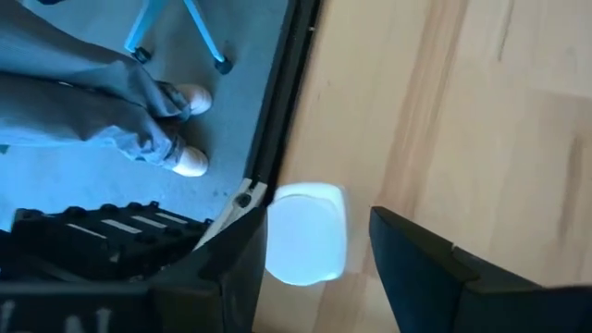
horizontal and vertical gripper correction for the large white bottle seen at (308, 230): 0.2 inches to the left and 0.4 inches down
the large white bottle seen at (308, 230) depth (from camera): 4.7 inches
